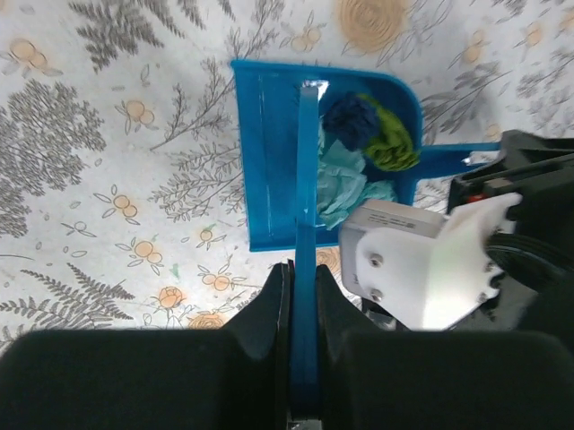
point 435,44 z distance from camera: 24.8 cm
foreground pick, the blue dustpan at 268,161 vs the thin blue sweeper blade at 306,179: The thin blue sweeper blade
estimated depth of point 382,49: 24.4 cm
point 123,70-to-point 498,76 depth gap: 3.9 cm
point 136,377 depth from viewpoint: 3.3 cm
